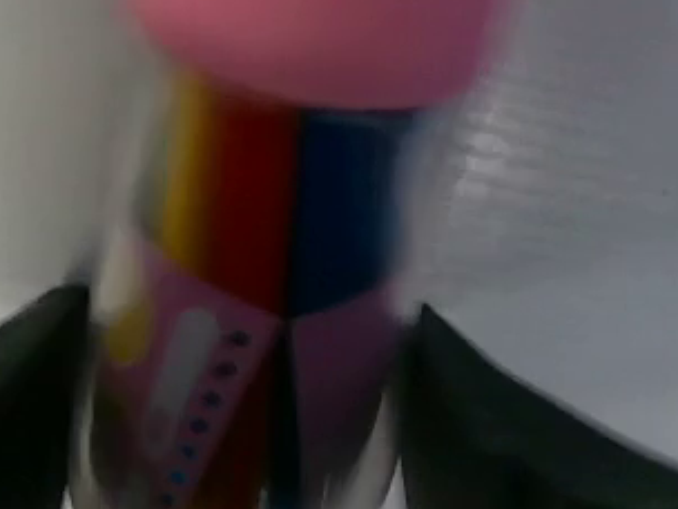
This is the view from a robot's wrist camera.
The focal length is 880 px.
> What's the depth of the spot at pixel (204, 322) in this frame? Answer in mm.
108 mm
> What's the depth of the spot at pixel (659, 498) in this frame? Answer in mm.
67 mm
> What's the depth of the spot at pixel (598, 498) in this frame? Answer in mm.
65 mm
